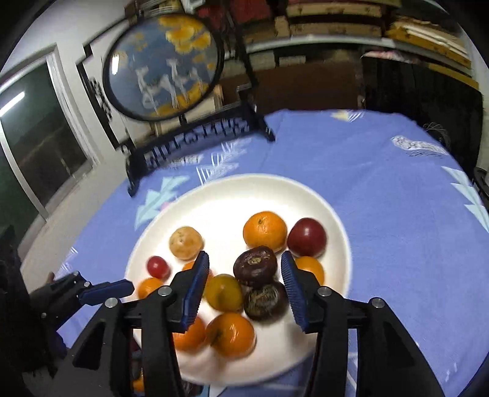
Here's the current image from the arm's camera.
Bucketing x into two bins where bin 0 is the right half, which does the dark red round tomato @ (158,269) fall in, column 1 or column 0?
column 1
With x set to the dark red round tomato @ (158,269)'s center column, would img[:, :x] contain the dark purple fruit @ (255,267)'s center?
no
